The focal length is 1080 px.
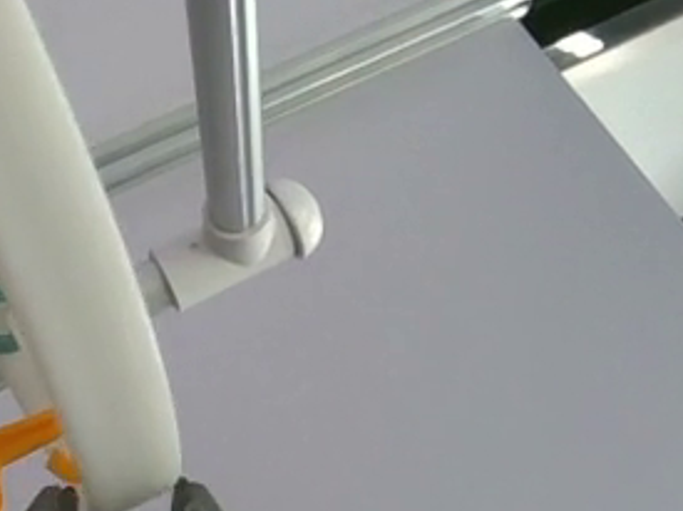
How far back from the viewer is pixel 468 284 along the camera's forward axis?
2.581 feet

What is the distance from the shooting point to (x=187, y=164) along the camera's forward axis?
80.3 centimetres

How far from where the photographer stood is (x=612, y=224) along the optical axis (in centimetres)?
81.9

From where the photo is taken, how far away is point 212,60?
31.4 cm

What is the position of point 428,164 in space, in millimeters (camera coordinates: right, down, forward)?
(59, -65, 830)

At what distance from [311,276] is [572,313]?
0.180 m

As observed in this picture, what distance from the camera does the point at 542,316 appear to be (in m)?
0.780

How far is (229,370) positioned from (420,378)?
13.0 centimetres

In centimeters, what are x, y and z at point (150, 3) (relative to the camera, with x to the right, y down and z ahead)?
(-12.4, -16.1, 69.8)

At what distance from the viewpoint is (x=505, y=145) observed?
84.3 centimetres

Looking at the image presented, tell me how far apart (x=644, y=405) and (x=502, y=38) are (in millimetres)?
309

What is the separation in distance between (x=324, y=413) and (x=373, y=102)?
0.254m

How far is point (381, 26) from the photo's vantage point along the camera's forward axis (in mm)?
852

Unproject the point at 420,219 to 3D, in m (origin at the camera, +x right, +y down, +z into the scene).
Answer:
(0.053, -0.024, 0.808)

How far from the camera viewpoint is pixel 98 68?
0.718m

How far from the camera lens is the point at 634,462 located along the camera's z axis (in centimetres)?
73.5
